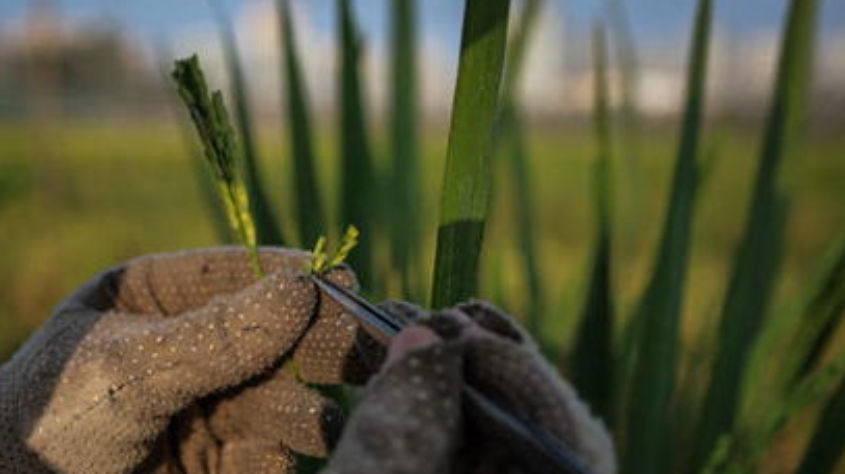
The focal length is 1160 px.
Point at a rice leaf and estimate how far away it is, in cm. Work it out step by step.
Location: (601, 265)
Edge pixels: (596, 410), (601, 28)
Span in pixels = sqrt((601 - 596)^2 + (410 - 28)^2) = 382 px
Real span: about 20.3 cm
Distance = focal length * real span / span in pixels = 1160 * 20.3 / 382 = 61.6 cm
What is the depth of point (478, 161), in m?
0.41
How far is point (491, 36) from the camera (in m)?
0.39
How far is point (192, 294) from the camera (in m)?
0.49
